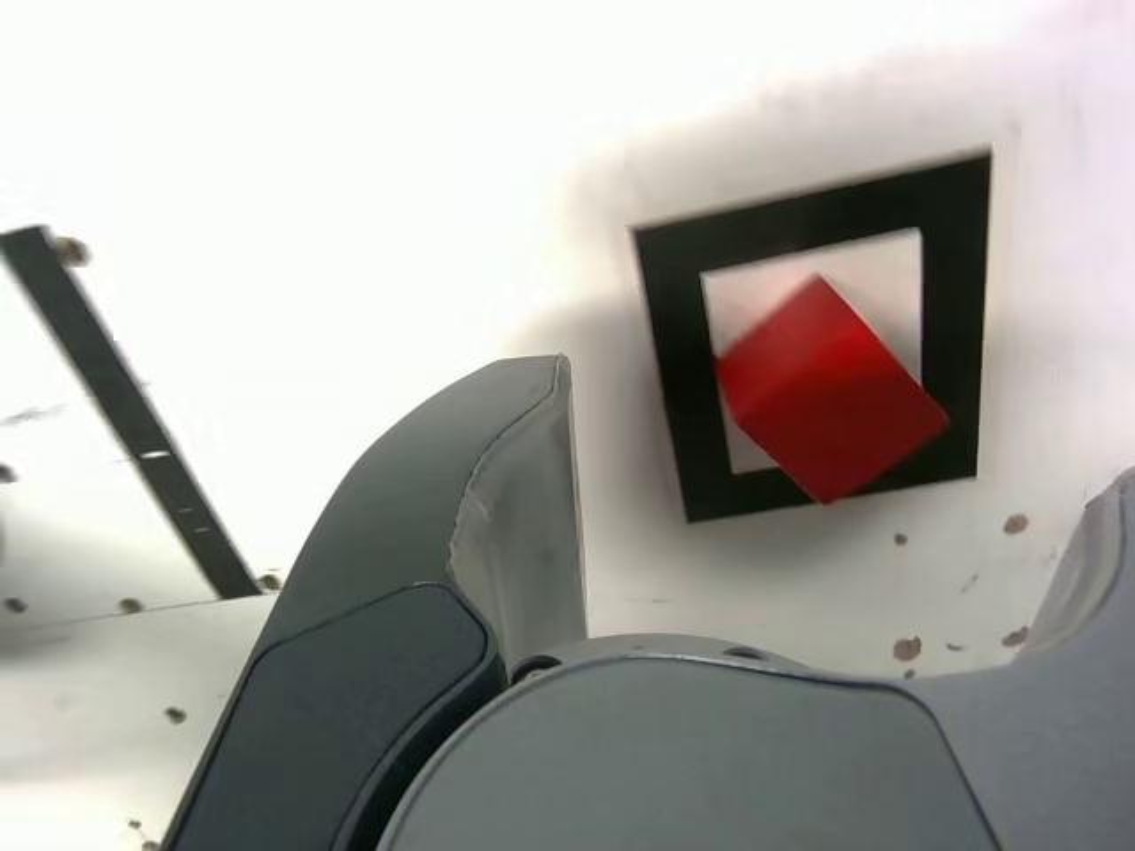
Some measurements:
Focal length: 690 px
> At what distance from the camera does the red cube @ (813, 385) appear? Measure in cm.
Close to 17.5 cm.
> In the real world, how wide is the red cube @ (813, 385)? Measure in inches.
1.5 in
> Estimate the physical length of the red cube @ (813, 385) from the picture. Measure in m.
Approximately 0.054 m.
